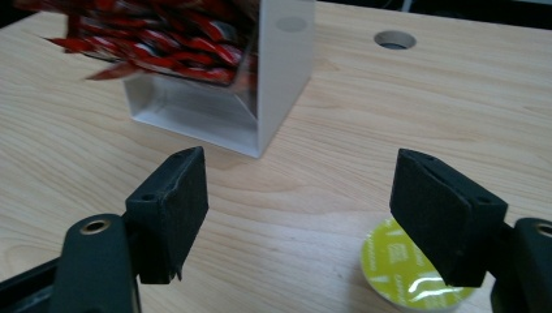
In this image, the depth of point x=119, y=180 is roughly 222mm.
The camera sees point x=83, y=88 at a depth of 311mm.
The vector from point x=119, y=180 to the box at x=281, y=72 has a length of 154mm.
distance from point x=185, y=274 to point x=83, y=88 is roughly 258mm
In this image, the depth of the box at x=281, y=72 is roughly 222mm.
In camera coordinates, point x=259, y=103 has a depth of 199mm.
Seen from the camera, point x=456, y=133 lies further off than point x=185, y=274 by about 67mm.
